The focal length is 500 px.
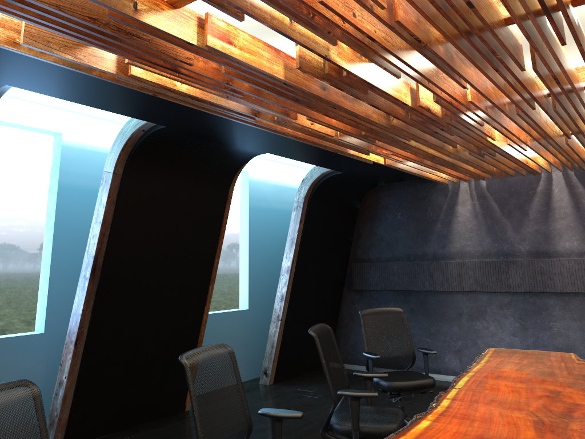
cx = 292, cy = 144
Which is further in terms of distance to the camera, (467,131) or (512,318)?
(512,318)

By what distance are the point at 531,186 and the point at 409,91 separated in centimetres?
428

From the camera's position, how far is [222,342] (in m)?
7.44

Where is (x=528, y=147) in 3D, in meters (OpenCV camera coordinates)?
(2.83, 0.04, 6.01)

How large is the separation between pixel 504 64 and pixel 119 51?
2346 mm

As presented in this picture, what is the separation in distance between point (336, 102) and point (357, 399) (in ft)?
7.16

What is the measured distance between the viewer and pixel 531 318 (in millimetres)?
6972

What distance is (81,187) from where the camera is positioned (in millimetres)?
6028

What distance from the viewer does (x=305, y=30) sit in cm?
286

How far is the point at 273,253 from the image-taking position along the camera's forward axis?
8.71m

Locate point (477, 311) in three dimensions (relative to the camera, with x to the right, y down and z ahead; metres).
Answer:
(2.73, 2.47, 7.41)

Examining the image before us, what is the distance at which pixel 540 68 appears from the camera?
10.9 ft

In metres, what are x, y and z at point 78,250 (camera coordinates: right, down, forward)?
(-2.51, 1.24, 5.87)

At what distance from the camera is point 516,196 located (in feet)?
24.2

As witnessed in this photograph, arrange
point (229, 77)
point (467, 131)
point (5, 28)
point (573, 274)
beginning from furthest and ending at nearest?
1. point (573, 274)
2. point (467, 131)
3. point (229, 77)
4. point (5, 28)

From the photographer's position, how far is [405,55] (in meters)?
3.12

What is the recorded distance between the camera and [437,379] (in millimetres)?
7550

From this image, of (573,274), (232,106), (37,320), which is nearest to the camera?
(232,106)

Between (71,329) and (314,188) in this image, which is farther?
(314,188)

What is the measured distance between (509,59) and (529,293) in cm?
501

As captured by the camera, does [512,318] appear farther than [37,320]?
Yes

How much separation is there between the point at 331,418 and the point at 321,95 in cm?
240

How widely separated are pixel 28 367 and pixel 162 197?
7.25ft
